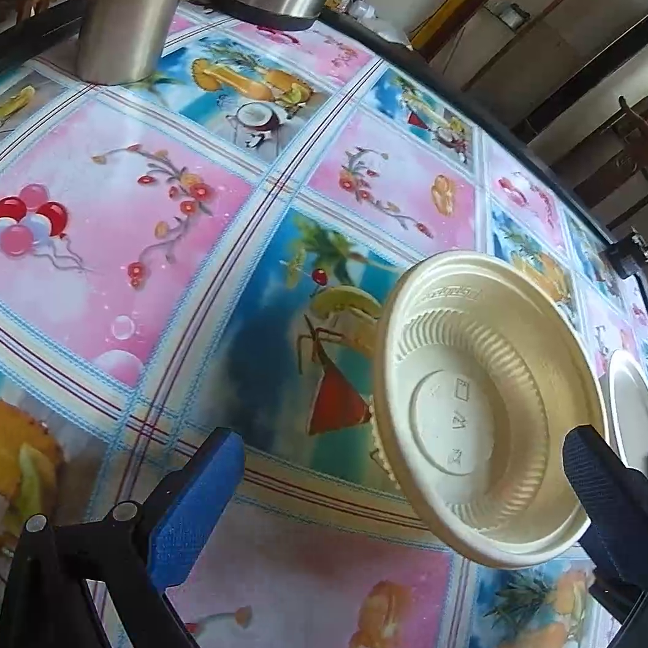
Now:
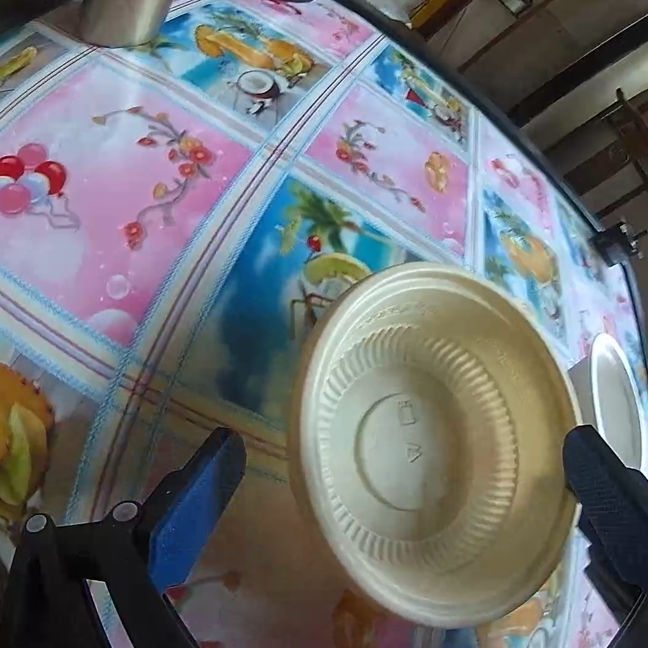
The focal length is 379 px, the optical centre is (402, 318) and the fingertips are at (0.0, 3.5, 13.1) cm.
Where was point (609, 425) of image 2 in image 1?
[628, 439]
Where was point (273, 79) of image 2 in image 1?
[272, 110]
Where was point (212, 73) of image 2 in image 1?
[210, 107]
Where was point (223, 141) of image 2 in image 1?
[224, 176]
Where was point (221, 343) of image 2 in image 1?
[228, 381]
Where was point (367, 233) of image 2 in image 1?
[374, 263]
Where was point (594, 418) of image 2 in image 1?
[613, 430]
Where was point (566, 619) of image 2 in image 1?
[591, 641]
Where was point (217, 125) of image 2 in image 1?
[218, 160]
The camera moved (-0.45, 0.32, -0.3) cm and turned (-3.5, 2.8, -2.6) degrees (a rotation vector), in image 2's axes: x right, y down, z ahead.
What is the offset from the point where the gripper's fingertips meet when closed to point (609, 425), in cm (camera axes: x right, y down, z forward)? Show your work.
Match in image 1: (628, 439)
Lens distortion: too large to triangulate
Estimated depth ≈ 28.6 cm
Right of the camera ≈ 18.1 cm
Down from the camera ≈ 9.4 cm
Offset = (right, down, depth) - fingertips = (18.1, 9.4, 28.6) - (0.0, 3.5, 13.1) = (18.1, 5.9, 15.5) cm
Would closing now pinch that exact spot? no
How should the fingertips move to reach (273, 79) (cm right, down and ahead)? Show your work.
Match in image 1: (272, 110)
Lens distortion: too large to triangulate
Estimated depth ≈ 20.4 cm
Right of the camera ≈ -8.6 cm
Down from the camera ≈ -15.8 cm
Offset = (right, down, depth) - fingertips = (-8.6, -15.8, 20.4) - (0.0, 3.5, 13.1) = (-8.6, -19.3, 7.3) cm
Would closing now pinch that exact spot? no
